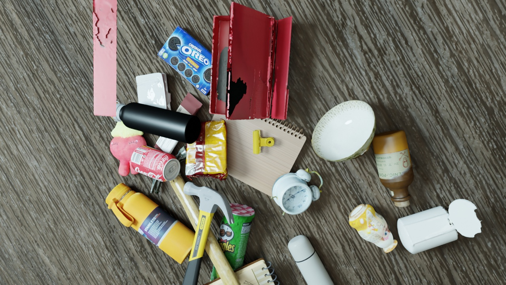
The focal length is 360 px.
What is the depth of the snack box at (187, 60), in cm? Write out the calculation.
Opposite edges: (159, 49), (209, 92)
Actual size ≈ 14.9 cm
Size in pixels = √((209 - 159)² + (92 - 49)²) = 66 px
Depth = focal length × actual size / size in pixels = 360 × 14.9 / 66 = 81.3 cm
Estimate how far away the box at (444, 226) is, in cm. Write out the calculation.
Opposite edges: (398, 236), (476, 214)
Actual size ≈ 16.1 cm
Size in pixels = √((476 - 398)² + (236 - 214)²) = 81 px
Depth = focal length × actual size / size in pixels = 360 × 16.1 / 81 = 71.6 cm
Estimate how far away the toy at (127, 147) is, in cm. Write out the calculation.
Opposite edges: (122, 122), (122, 176)
Actual size ≈ 12.9 cm
Size in pixels = 176 - 122 = 54 px
Depth = focal length × actual size / size in pixels = 360 × 12.9 / 54 = 86.0 cm
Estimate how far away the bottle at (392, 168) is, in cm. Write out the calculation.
Opposite edges: (387, 132), (402, 206)
Actual size ≈ 15.9 cm
Size in pixels = √((402 - 387)² + (206 - 132)²) = 76 px
Depth = focal length × actual size / size in pixels = 360 × 15.9 / 76 = 75.3 cm
